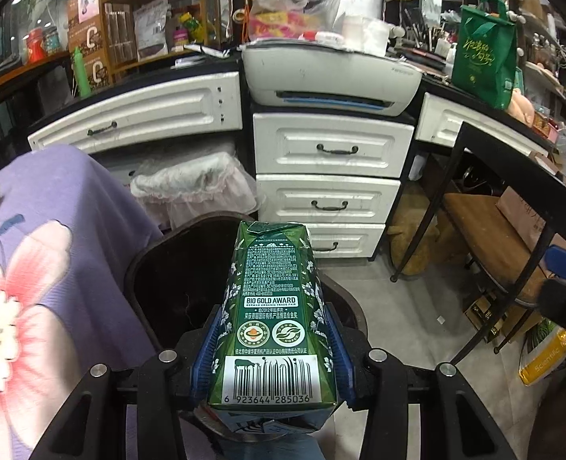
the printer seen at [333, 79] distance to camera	44.9 centimetres.
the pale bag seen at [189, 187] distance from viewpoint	61.9 centimetres.
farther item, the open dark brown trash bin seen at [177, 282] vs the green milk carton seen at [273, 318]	The open dark brown trash bin.
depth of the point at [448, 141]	58.6 centimetres.
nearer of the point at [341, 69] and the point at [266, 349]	The point at [266, 349].
